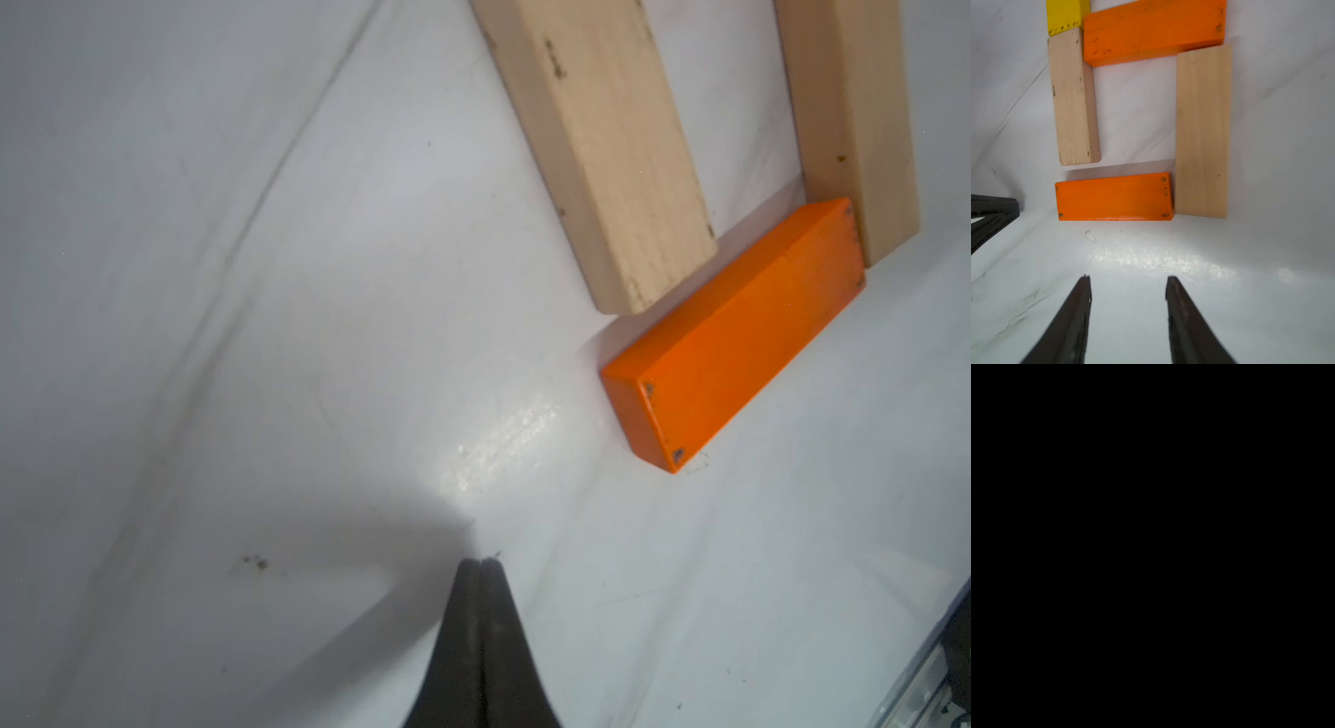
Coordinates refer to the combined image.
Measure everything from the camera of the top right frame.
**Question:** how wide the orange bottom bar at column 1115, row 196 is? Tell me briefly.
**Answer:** Edge to edge, the orange bottom bar at column 1115, row 196 spans 2.9 centimeters.

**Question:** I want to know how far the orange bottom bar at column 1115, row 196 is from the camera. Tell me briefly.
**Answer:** The depth of the orange bottom bar at column 1115, row 196 is 14.2 centimeters.

